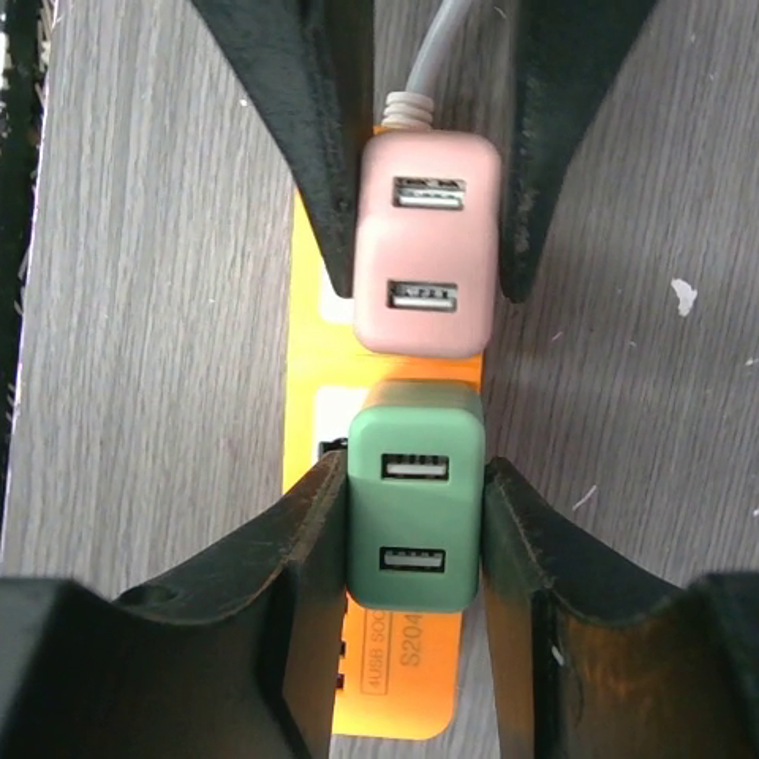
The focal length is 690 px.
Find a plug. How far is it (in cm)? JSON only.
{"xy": [427, 228], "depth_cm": 11.9}
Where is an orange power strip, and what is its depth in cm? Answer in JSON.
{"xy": [399, 647], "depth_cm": 17.5}
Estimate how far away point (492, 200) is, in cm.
12.0
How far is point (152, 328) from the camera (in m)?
0.20
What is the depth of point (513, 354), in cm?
19.9
